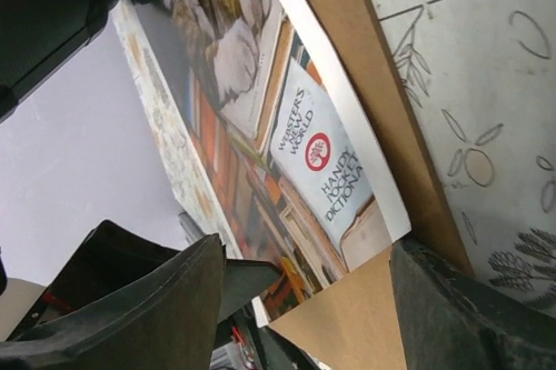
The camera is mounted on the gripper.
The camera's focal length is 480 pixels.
Q1. Robot, how far are your fingertips from the plain brown board seen at (341, 327), in millimeters? No need to be exact. Reply in plain English.
A1. 99 millimeters away.

